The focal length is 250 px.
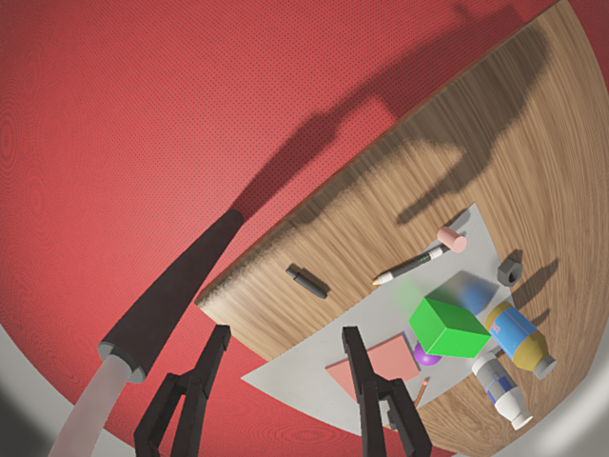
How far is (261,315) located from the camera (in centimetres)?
24.7

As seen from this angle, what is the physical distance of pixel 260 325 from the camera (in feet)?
0.82

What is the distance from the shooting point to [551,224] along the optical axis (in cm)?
22.2

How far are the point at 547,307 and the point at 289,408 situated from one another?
66.62 inches

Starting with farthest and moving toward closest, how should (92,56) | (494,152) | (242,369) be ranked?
(242,369)
(92,56)
(494,152)

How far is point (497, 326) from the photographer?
239 mm

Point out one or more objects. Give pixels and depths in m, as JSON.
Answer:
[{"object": "plug", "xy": [306, 284], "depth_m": 0.225}, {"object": "ball", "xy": [424, 357], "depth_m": 0.235}, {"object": "nut", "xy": [506, 269], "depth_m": 0.224}, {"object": "cap", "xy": [452, 239], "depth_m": 0.195}, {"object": "block", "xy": [448, 329], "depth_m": 0.193}, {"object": "tile", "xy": [383, 361], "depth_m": 0.268}]

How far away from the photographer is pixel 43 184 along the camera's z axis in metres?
0.88

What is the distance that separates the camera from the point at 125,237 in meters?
1.00

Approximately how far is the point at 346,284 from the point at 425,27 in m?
1.15

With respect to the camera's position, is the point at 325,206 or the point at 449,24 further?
the point at 449,24

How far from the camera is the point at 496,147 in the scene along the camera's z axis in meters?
0.19

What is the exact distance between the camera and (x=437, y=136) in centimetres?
19.2

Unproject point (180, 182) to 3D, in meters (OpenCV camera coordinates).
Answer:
(-0.515, -0.191, 0.929)

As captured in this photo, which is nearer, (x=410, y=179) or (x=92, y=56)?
(x=410, y=179)

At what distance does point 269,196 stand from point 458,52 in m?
1.07

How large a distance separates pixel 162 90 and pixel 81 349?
6.933 ft

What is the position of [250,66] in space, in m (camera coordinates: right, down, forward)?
(-0.206, -0.621, 0.793)
